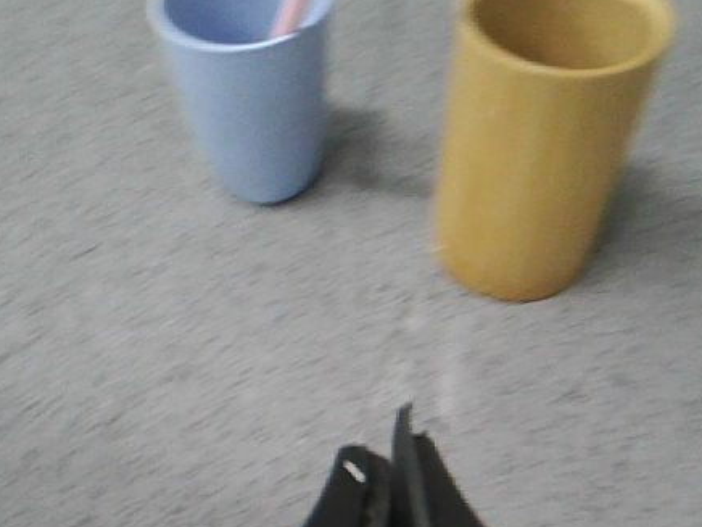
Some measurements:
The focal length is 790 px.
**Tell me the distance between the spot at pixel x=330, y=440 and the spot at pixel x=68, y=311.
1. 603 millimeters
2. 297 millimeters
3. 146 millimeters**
3.

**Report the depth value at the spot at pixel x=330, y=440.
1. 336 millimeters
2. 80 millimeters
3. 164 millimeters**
1.

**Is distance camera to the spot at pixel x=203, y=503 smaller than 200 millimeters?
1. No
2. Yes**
1.

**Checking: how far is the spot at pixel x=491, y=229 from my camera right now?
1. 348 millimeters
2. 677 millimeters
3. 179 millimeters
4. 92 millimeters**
1.

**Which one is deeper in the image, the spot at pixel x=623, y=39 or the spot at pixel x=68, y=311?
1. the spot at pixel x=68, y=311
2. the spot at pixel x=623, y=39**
1.

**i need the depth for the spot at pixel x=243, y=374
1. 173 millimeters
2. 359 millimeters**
2.

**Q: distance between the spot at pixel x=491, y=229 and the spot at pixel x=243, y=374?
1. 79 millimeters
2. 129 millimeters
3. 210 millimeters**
2.

